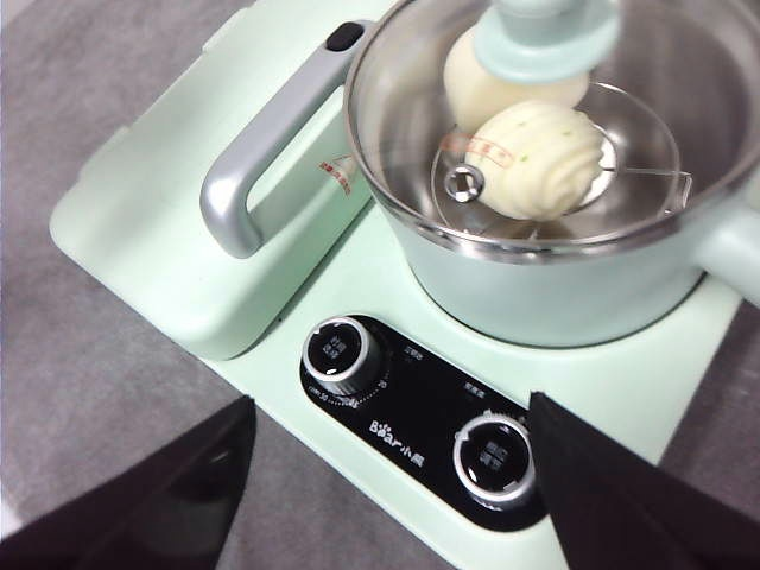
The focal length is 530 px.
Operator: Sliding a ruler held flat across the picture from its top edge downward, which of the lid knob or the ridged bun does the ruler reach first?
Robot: The lid knob.
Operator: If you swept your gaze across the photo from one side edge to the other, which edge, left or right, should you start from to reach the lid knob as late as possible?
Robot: Left.
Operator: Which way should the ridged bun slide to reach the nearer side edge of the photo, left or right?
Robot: Right.
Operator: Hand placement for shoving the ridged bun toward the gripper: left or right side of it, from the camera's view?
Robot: Right.
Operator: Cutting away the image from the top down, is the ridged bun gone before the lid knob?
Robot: No.
